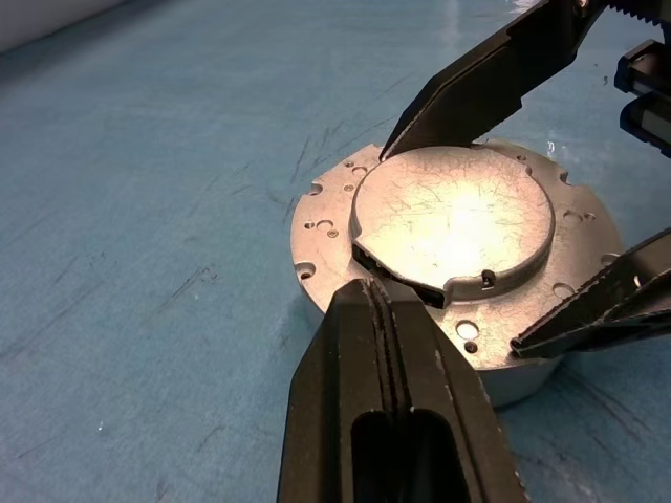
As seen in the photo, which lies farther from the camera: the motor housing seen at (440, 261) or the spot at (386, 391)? motor housing seen at (440, 261)
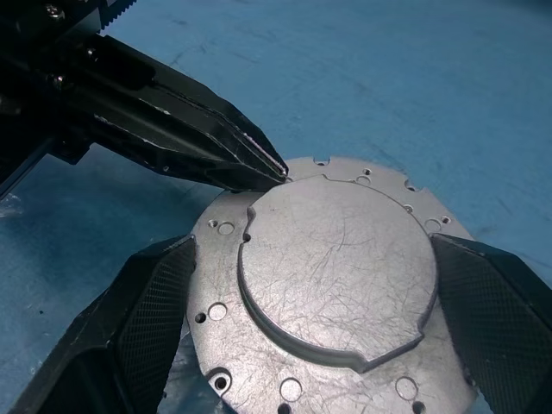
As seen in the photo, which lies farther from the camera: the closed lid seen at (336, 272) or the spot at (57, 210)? spot at (57, 210)
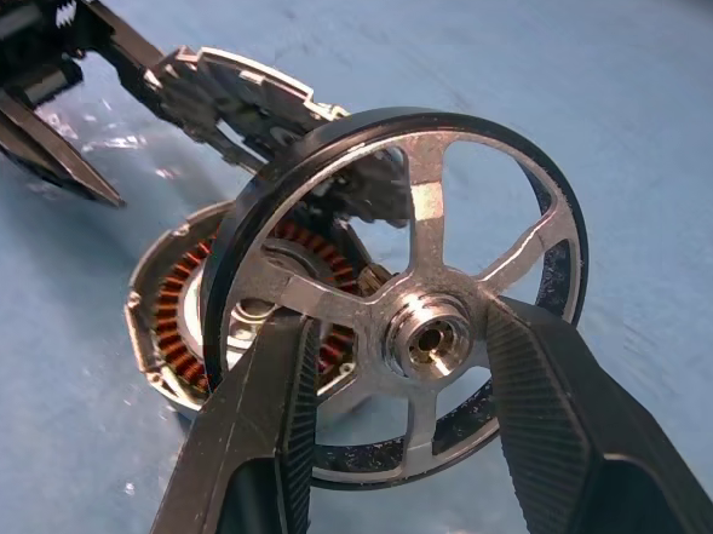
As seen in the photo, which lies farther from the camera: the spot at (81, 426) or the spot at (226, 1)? spot at (226, 1)
